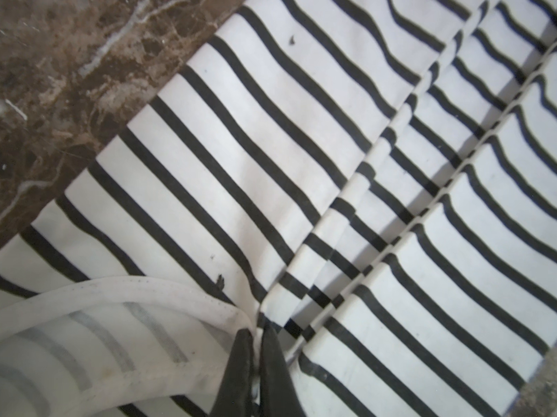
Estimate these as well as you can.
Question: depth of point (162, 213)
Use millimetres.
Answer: Approximately 96 millimetres

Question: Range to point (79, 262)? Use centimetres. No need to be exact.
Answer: Approximately 9 centimetres

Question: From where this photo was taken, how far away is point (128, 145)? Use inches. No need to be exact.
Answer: Approximately 4 inches

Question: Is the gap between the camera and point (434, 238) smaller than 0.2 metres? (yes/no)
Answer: Yes

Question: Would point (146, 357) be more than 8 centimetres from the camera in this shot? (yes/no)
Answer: Yes

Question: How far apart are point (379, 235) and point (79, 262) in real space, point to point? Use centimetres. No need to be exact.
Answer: Approximately 13 centimetres

